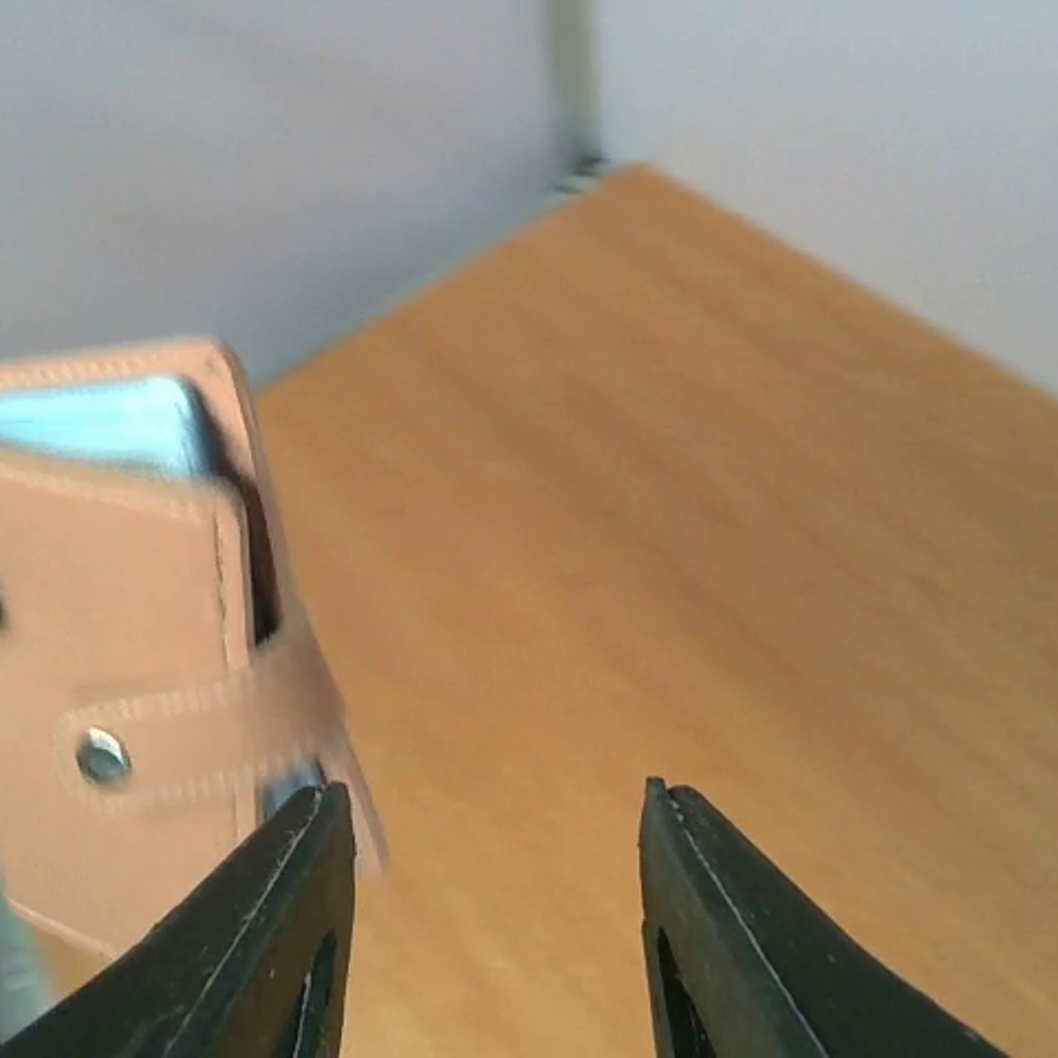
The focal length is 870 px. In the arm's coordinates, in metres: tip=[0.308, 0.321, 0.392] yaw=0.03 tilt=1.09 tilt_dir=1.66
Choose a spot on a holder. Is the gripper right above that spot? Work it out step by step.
Holder: at (56, 618)
Going straight down, the gripper lands: below the image
Gap right in the image ≈ -0.077 m
Gap up in the image ≈ 0.043 m
Image right, in the arm's axes = (cos(yaw), sin(yaw)) = (cos(0.03), sin(0.03)) = (1.000, 0.030)
Image up, in the arm's axes = (-sin(yaw), cos(yaw)) = (-0.030, 1.000)
Move = gap right × image right + gap up × image up = -0.077 × (1.000, 0.030) + 0.043 × (-0.030, 1.000) = (-0.078, 0.041) m
Goal = tip + move = (0.308, 0.321) + (-0.078, 0.041) = (0.230, 0.362) m
Distance to move = √((-0.078)² + 0.041²) = 0.088 m
Lined up (within 0.02 m)? 0.088 ≥ 0.02, so no
